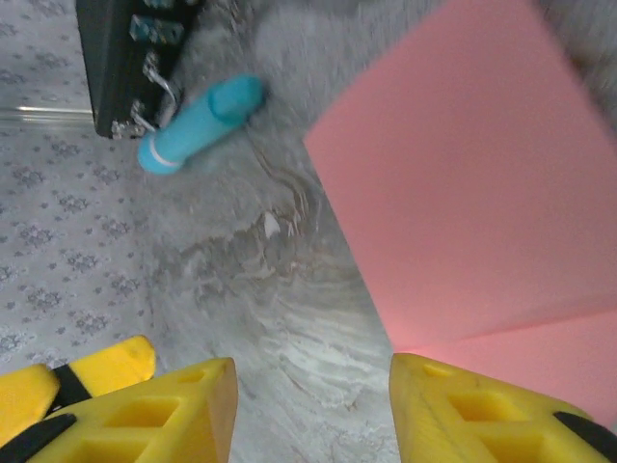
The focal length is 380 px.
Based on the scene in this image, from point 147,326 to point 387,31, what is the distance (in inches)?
27.67

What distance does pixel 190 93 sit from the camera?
373 millimetres

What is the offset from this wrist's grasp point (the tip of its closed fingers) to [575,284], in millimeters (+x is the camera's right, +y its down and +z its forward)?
(78, -20, 17)

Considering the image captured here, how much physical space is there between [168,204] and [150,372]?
281mm

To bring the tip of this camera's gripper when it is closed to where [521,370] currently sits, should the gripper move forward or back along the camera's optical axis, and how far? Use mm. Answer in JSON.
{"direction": "forward", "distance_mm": 31}

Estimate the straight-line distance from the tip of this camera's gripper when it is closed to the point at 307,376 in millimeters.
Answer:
169

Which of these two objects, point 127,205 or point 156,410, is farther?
point 127,205

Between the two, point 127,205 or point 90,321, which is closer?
point 90,321

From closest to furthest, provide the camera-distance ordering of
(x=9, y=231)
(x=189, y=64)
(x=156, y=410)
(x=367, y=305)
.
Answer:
(x=156, y=410)
(x=367, y=305)
(x=189, y=64)
(x=9, y=231)

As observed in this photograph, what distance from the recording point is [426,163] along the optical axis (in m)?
0.14

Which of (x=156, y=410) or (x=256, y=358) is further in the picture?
(x=256, y=358)

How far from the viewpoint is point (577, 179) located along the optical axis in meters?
0.11

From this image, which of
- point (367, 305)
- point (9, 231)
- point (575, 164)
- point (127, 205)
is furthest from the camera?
point (127, 205)

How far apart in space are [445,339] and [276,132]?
6.51 inches

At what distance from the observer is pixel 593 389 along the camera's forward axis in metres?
0.11

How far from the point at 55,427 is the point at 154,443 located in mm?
19

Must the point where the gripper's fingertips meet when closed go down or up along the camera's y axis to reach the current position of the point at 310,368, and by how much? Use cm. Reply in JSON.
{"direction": "down", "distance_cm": 5.4}

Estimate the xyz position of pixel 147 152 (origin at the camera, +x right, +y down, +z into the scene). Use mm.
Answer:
(-161, -79, 373)

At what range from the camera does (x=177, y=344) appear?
21.59 inches

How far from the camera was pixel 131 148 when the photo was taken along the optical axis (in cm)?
66.2

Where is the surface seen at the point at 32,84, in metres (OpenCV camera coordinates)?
(-0.482, -0.256, 0.648)

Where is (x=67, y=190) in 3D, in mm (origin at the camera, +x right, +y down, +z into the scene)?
(-462, -79, 711)

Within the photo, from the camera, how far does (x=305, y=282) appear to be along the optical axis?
0.783ft

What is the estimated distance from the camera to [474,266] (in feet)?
0.43

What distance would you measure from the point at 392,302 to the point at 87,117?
2.657 feet

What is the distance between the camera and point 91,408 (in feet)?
0.22

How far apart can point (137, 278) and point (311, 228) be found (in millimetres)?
613
